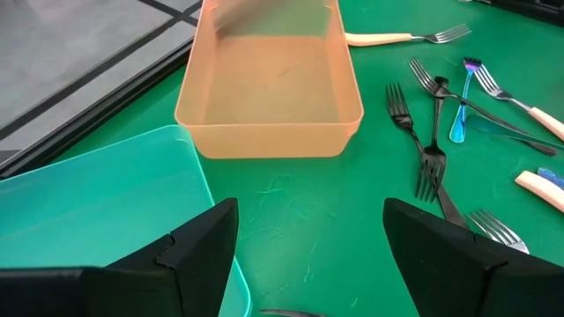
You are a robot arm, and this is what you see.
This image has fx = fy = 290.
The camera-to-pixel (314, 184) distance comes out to 12.2 in.
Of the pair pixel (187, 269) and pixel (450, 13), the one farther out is pixel (450, 13).
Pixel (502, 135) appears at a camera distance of 13.8 in.
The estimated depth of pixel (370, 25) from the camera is 18.7 in.
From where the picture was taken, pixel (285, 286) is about 10.0 in away.
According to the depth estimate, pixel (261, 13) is 16.9 in from the camera.
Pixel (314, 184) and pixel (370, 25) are 12.6 in apart.
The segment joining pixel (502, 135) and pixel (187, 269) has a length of 16.2 in.
